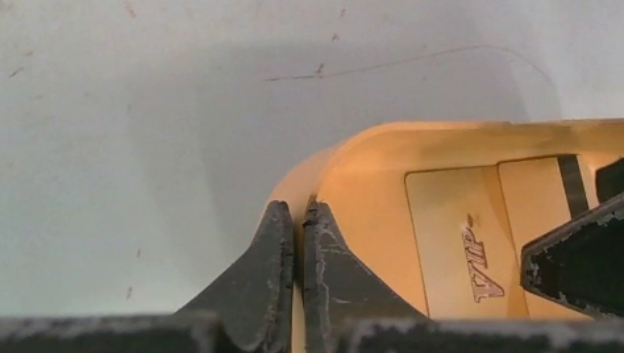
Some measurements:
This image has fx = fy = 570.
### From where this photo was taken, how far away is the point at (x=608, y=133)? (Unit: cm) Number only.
22.8

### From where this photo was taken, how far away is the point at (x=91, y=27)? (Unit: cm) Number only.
23.3

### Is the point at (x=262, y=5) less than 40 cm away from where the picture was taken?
Yes

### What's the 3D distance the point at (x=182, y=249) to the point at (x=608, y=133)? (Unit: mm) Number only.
177

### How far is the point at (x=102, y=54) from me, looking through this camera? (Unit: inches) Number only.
9.1

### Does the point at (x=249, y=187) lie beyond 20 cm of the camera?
Yes

